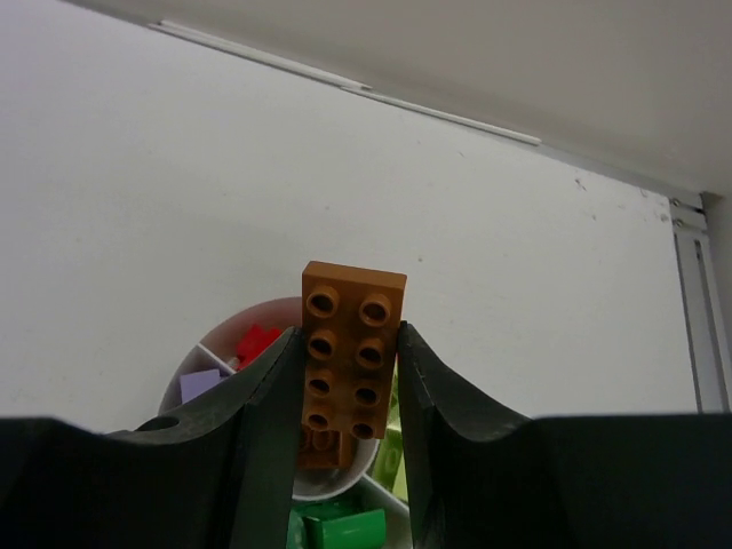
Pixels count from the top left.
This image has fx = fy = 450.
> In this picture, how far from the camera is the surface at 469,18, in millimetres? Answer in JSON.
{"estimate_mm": 415}
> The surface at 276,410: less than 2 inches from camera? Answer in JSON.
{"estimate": false}
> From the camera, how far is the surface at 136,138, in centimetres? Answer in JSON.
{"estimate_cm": 38.9}
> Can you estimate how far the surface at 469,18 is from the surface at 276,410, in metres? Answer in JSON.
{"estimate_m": 0.431}
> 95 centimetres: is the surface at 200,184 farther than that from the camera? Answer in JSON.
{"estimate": false}
